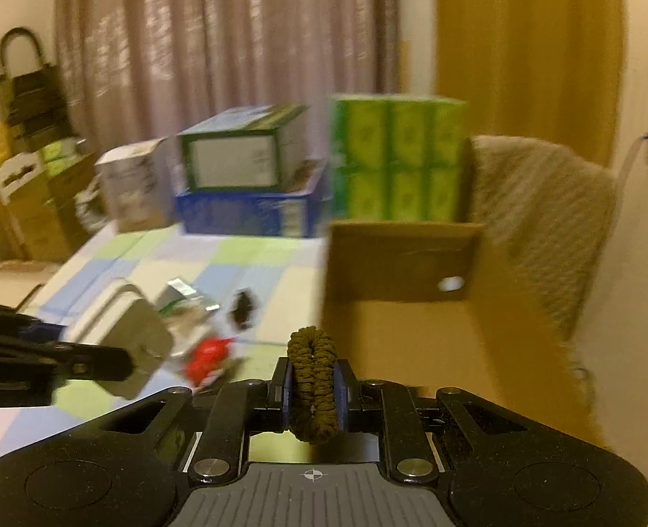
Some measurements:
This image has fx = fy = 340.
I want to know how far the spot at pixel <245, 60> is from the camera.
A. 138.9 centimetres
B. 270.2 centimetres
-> A. 138.9 centimetres
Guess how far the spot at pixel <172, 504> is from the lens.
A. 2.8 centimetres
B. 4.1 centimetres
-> B. 4.1 centimetres
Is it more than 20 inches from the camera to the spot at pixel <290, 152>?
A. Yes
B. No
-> A. Yes
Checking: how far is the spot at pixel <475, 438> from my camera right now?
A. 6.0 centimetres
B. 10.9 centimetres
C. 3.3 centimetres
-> A. 6.0 centimetres
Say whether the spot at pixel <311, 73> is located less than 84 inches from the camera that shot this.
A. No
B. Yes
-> B. Yes
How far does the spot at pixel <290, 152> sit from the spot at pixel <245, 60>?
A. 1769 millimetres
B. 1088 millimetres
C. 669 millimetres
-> B. 1088 millimetres
